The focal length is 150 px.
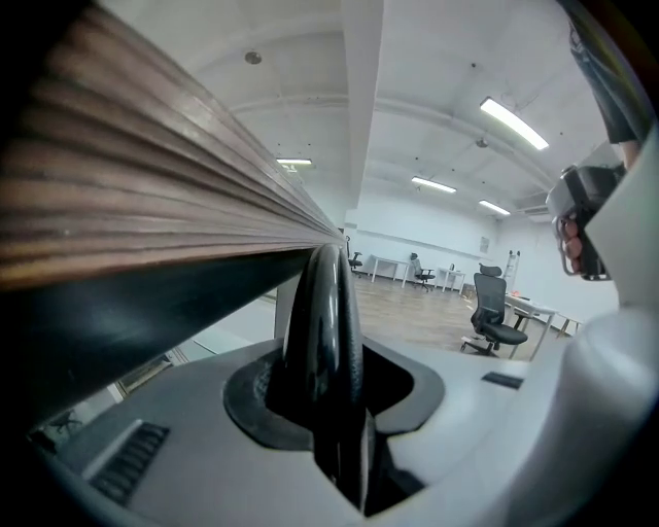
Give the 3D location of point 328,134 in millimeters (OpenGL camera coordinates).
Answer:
(-21, 2742, -2890)

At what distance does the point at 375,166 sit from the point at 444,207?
8.834ft

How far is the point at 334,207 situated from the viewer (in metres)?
4.83

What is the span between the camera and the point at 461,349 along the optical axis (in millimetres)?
1367

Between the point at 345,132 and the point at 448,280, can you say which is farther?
the point at 448,280

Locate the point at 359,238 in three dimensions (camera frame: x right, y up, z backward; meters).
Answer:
(0.959, 0.631, -4.871)

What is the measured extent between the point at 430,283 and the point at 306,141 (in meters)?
5.66

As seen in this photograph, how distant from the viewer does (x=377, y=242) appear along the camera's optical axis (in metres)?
4.81

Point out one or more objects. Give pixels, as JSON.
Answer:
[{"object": "black frame tube", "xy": [321, 288]}]

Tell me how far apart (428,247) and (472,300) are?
2137 mm

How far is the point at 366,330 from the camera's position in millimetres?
1696

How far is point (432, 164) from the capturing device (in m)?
3.06

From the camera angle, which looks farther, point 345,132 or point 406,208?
point 406,208

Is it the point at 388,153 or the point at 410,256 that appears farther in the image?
the point at 410,256

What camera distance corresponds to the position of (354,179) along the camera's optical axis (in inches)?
100.86

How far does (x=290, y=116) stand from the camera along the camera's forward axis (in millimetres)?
2424

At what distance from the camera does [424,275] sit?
4.25 m

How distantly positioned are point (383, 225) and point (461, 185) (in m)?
2.68
